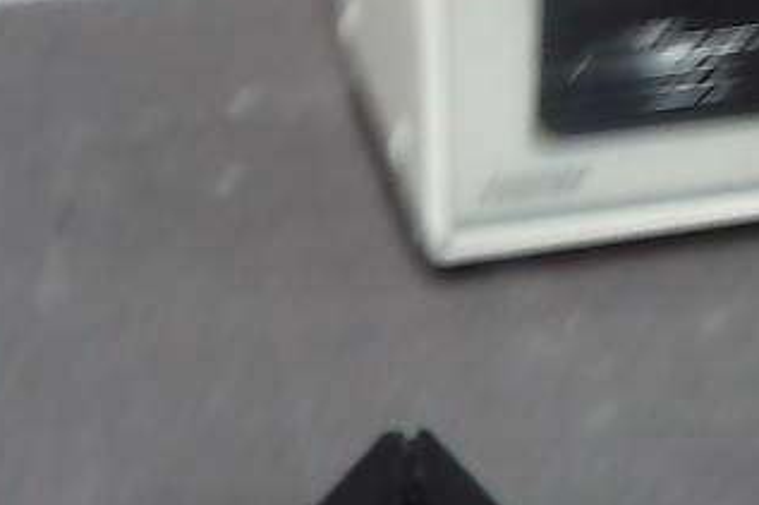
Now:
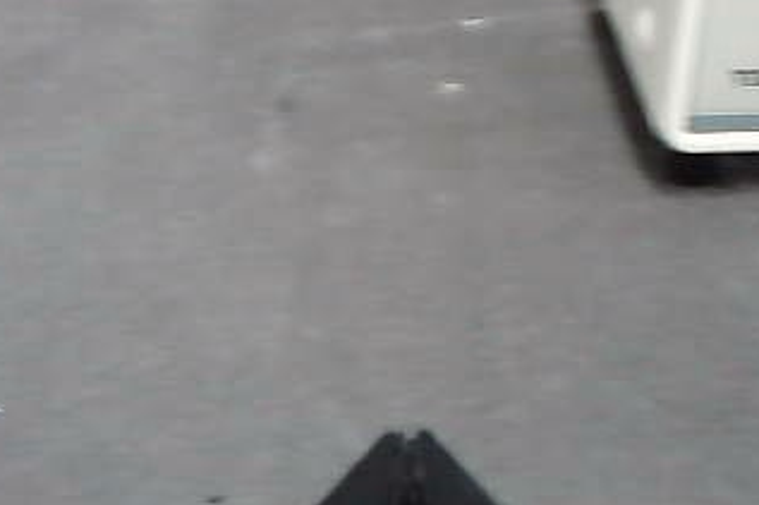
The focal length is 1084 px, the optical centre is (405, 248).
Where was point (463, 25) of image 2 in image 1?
[229, 109]
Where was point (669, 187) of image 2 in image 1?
[440, 283]
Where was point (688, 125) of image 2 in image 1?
[452, 230]
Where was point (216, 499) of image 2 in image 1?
out of view
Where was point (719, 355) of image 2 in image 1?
[500, 458]
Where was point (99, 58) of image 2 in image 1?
out of view
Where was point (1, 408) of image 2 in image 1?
out of view
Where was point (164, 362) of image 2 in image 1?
out of view
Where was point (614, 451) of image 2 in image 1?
out of view
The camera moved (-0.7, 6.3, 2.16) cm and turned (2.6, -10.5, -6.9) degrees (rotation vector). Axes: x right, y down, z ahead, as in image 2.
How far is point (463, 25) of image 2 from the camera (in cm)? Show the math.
In image 1: (229, 109)
Lens distortion: small
With the camera's turn undone = (229, 109) rotated by (-2.6, 10.5, 6.9) degrees = (444, 152)
Disparity in y = 152 - 25 = 127 px
Pixels from centre = 152 - 248 = -96 px
Depth = (focal length * move down - pixels from centre * move ahead) / disparity = (1084 * 6.3 - (-96) * 2.16) / 127 = (6829.2 - (-207.36)) / 127 = 7036.56 / 127 = 55.4 cm
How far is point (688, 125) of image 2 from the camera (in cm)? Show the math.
In image 1: (452, 230)
Lens distortion: small
With the camera's turn undone = (452, 230) rotated by (-2.6, 10.5, 6.9) degrees = (653, 298)
Disparity in y = 298 - 125 = 173 px
Pixels from centre = 298 - 248 = 50 px
Depth = (focal length * move down - pixels from centre * move ahead) / disparity = (1084 * 6.3 - 50 * 2.16) / 173 = (6829.2 - 108) / 173 = 6721.2 / 173 = 38.9 cm
